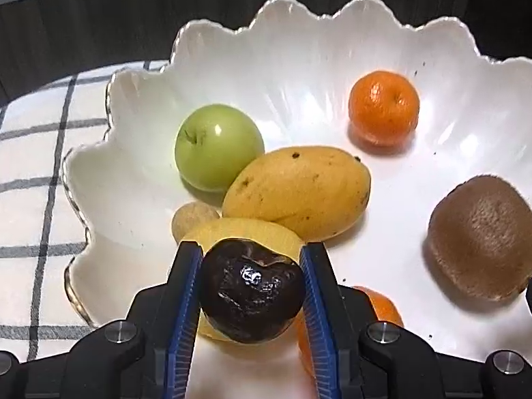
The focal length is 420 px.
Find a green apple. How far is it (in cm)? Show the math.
Location: (219, 138)
Edges: (182, 177), (245, 115)
Apparent span = √((245 − 182)² + (177 − 115)²) = 88 px
Physical span ≈ 4.8 cm
Depth = focal length × physical span / apparent span = 420 × 4.8 / 88 = 22.9 cm
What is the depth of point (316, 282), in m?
0.101
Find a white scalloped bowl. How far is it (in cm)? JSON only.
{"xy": [288, 70], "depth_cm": 28.2}
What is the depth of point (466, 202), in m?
0.181
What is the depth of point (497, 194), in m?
0.176
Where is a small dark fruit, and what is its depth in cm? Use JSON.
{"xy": [249, 288], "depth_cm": 10.4}
